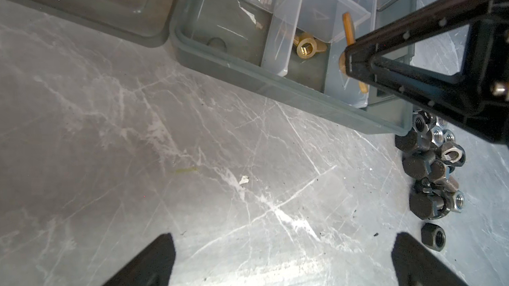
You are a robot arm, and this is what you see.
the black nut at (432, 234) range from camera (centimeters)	25.2
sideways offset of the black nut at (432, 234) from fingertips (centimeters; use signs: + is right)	16.4
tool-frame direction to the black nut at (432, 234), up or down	down
